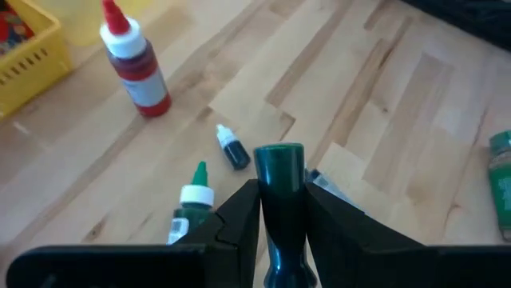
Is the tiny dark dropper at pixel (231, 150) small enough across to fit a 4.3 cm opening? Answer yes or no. yes
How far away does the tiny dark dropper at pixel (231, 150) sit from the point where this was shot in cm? approx. 24 cm
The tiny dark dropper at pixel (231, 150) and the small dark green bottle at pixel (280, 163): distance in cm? approx. 15 cm
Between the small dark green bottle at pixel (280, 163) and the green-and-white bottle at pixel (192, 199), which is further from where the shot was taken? the green-and-white bottle
